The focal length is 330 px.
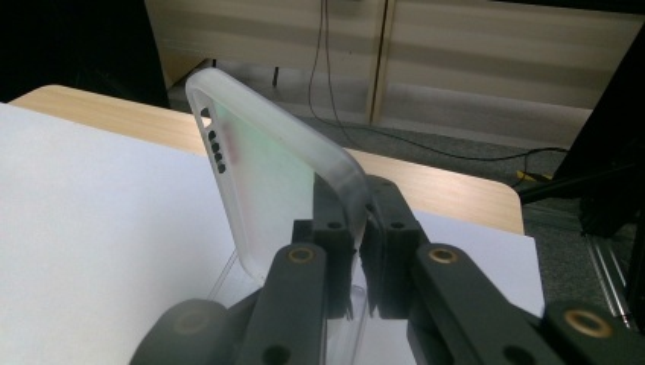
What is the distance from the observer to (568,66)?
1219mm

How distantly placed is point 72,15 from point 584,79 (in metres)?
1.900

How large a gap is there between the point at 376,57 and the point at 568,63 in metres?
0.707

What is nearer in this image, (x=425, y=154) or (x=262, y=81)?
(x=425, y=154)

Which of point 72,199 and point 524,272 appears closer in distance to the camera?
point 524,272

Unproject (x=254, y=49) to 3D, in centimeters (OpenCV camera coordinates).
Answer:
(-30.5, -60.2, 149.8)

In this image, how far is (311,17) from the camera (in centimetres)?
133.3

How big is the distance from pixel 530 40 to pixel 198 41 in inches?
54.80

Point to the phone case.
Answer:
(259, 189)

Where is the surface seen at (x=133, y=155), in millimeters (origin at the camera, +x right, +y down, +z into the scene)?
(-241, -33, 420)

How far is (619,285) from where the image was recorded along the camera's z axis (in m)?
1.062

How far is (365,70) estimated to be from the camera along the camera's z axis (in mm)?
1437

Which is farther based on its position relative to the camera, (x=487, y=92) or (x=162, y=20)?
(x=162, y=20)

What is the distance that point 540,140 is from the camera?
160.2 centimetres

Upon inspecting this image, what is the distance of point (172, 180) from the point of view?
390 mm

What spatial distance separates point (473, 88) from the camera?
1.374m

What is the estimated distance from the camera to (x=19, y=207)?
35.7 centimetres

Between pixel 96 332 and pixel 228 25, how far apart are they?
1.455 meters
